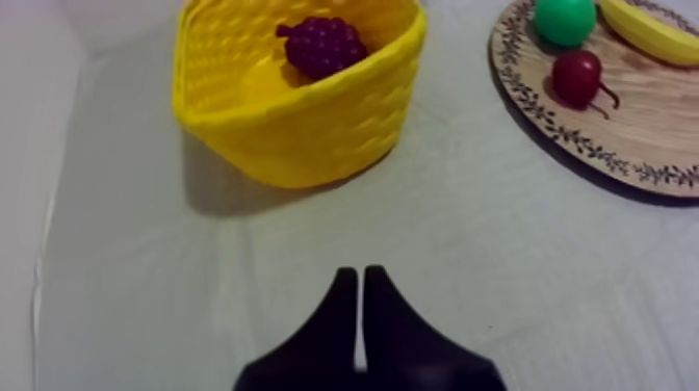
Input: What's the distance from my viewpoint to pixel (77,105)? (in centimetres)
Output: About 51.8 cm.
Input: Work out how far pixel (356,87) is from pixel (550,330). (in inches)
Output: Looks like 8.1 in.
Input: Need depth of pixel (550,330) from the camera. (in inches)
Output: Pixel (550,330) sits about 9.3 in away.
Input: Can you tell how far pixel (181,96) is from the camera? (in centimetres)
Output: It's roughly 27.0 cm from the lens.
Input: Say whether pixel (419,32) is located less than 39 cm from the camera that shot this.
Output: yes
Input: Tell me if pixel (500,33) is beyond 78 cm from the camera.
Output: no
